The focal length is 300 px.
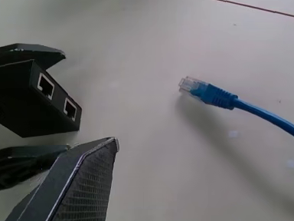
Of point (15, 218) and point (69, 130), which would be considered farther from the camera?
point (69, 130)

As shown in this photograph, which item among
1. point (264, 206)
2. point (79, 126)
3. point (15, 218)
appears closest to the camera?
point (15, 218)

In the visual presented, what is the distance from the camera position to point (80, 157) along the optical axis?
77 millimetres

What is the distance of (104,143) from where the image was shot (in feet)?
0.30

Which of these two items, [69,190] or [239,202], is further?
[239,202]

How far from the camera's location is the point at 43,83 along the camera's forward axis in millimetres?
184

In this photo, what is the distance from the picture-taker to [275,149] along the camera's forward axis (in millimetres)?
159

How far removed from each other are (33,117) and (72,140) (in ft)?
0.09

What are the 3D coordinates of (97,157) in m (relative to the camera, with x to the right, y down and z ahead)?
(-0.014, 0.013, 0.085)

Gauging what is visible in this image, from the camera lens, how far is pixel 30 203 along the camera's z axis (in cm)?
6.5

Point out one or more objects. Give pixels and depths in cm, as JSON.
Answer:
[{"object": "box", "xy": [27, 93], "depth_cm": 17.6}]

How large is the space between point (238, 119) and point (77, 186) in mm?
127

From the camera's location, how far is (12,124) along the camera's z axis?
0.654 feet

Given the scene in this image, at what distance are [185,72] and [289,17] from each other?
0.09 metres

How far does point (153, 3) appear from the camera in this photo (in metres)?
0.28

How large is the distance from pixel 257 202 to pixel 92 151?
0.10 meters

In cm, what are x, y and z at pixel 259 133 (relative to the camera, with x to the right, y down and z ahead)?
(6.4, 1.3, 16.7)

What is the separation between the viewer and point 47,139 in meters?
0.21
